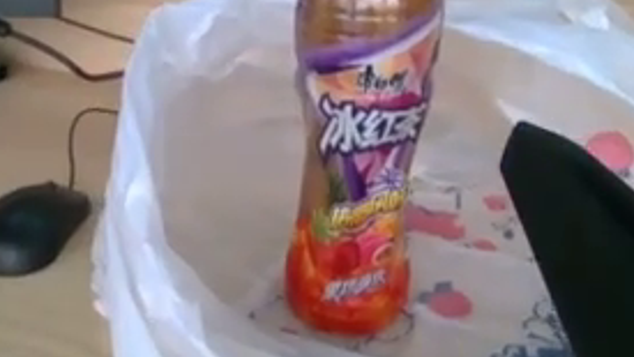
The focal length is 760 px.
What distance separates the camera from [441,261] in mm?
478

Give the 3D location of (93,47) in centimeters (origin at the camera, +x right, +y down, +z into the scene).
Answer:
(-21.4, -12.7, 70.5)

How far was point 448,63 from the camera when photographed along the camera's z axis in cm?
46.8

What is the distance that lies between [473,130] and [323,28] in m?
0.19

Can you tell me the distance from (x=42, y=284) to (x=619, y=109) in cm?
33.4

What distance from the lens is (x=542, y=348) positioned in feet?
1.37

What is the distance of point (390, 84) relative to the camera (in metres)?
0.34

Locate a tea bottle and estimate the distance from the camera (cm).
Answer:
(365, 109), 34.7 cm

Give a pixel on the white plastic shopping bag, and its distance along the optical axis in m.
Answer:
(187, 298), 0.319 m

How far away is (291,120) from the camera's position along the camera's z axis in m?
0.44

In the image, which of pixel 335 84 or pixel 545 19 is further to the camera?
pixel 545 19

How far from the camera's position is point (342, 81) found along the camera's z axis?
34.4 cm

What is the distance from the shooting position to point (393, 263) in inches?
15.70

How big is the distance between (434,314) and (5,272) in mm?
249

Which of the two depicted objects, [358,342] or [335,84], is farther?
[358,342]

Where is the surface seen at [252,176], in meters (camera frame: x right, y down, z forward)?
(-0.039, -0.002, 0.443)

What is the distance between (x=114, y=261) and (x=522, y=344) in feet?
0.71

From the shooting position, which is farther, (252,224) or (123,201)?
(252,224)

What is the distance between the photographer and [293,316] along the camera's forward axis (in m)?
0.42
